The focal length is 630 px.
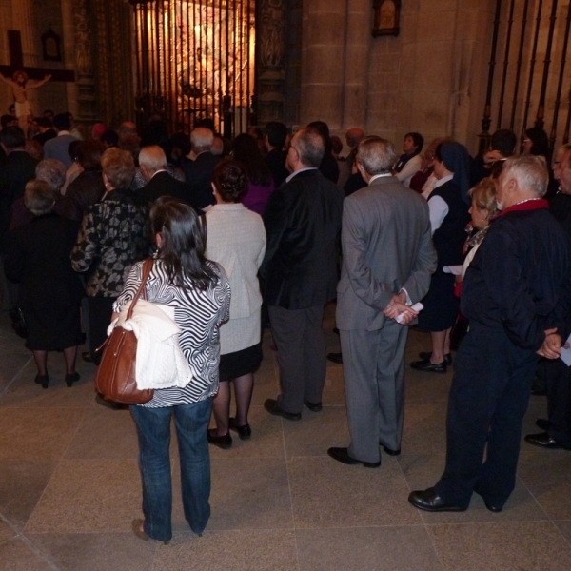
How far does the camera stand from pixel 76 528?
3.23 metres

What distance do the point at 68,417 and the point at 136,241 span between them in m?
1.34

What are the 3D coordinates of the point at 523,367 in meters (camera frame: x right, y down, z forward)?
(1.17, 0.41, 3.11)

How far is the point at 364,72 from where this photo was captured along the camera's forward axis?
9.34 m

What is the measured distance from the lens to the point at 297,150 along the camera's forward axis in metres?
3.98

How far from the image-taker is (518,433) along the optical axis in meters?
3.24

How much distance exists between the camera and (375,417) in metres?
3.73

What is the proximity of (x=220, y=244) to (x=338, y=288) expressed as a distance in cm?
72

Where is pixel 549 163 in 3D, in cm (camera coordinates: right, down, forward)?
(308, -142, 736)

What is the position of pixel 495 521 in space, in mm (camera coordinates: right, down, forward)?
(1112, 1254, 3350)

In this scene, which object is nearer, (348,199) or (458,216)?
(348,199)

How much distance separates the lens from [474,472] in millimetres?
3295

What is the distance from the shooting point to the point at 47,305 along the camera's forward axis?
470cm

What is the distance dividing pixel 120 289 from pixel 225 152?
458cm

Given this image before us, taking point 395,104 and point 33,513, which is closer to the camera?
point 33,513

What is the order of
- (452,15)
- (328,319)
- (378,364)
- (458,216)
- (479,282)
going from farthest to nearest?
1. (452,15)
2. (328,319)
3. (458,216)
4. (378,364)
5. (479,282)

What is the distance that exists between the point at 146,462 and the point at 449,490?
63.4 inches

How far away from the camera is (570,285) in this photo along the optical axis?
3119 mm

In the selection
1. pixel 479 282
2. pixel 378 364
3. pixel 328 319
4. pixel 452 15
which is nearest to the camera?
pixel 479 282

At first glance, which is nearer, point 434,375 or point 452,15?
point 434,375

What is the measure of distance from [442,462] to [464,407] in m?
0.92

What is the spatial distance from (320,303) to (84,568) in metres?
2.07

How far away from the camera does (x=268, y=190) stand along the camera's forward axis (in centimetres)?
524
